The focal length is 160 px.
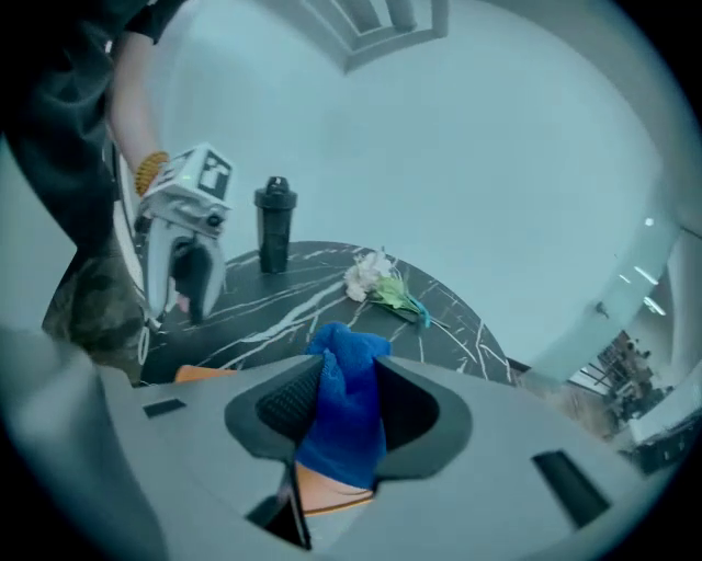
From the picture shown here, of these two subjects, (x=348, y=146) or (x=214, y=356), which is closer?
(x=214, y=356)

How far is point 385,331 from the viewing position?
329 millimetres

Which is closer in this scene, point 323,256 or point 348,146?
point 323,256

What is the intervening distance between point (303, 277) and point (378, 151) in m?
0.839

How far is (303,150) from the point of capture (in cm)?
75.6

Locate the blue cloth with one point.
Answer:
(344, 433)

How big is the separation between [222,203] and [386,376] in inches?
9.60

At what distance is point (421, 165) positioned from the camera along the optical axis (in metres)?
0.729

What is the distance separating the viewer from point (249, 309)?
0.926 feet

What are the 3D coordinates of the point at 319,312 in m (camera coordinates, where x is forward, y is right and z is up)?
(0.325, -0.064, -0.072)

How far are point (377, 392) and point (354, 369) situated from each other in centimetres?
2.1

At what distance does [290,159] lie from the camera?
0.719 m

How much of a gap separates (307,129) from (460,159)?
31.96 inches

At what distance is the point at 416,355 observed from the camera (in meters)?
0.296

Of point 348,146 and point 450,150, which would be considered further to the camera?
point 348,146

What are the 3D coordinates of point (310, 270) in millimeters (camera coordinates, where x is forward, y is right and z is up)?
(430, -108, 19)

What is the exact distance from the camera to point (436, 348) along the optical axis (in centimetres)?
32.1

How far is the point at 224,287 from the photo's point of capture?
0.990ft
